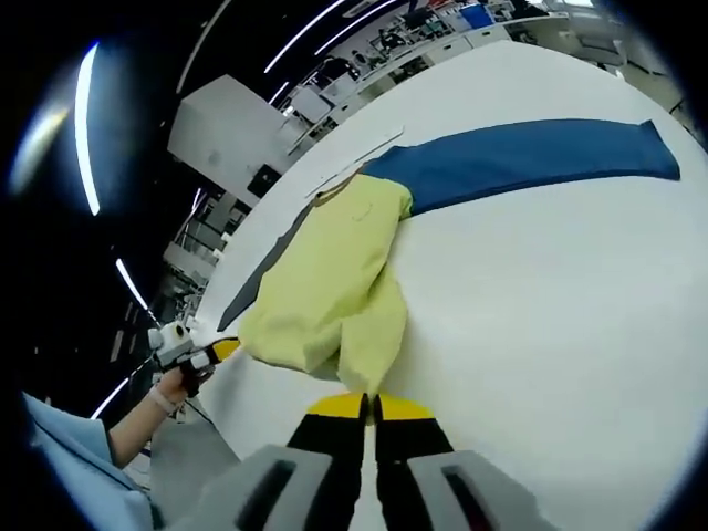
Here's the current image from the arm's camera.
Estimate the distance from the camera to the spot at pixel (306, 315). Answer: Around 0.25 m.
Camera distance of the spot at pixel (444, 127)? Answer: About 0.28 m.
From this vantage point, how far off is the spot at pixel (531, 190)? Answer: Approximately 0.14 m.
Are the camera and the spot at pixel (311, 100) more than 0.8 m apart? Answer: yes
